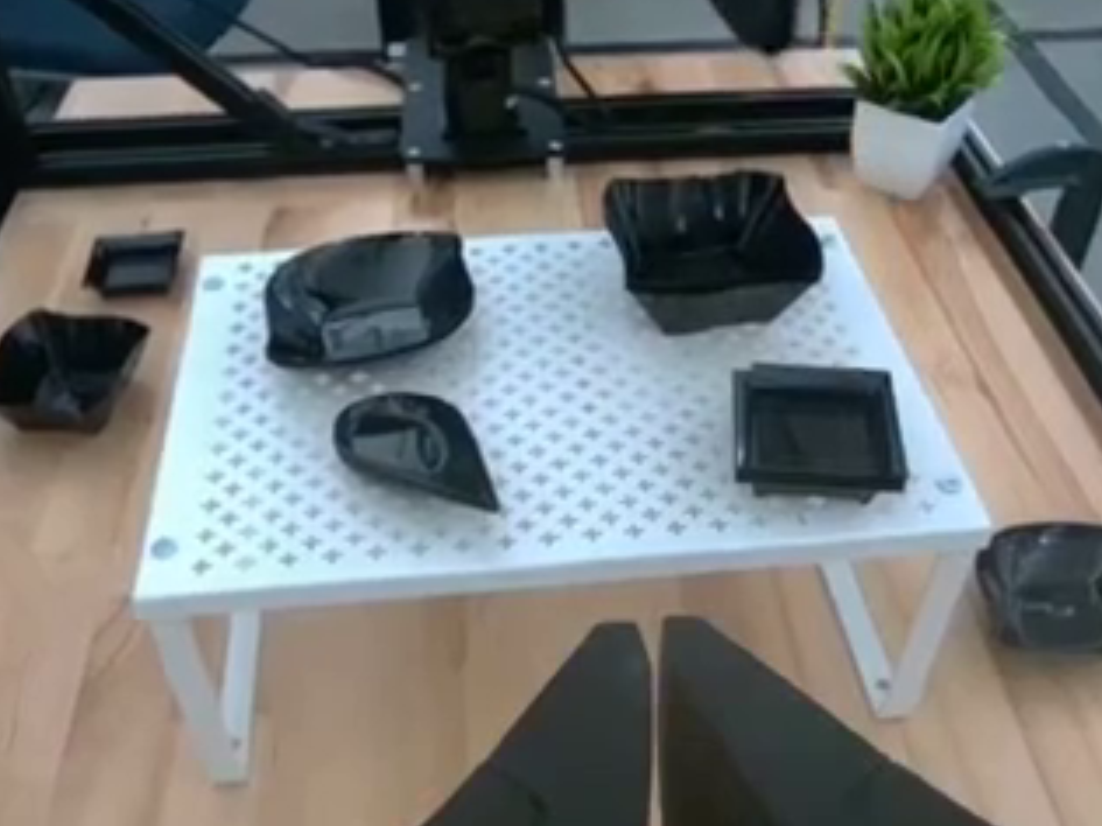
the small black plate at (816, 414) distance from lens: 44.6 cm
the small black plate at (816, 414) est. width: 6.3 cm
the teardrop-shaped mini plate at (404, 442) distance from viewpoint: 42.8 cm
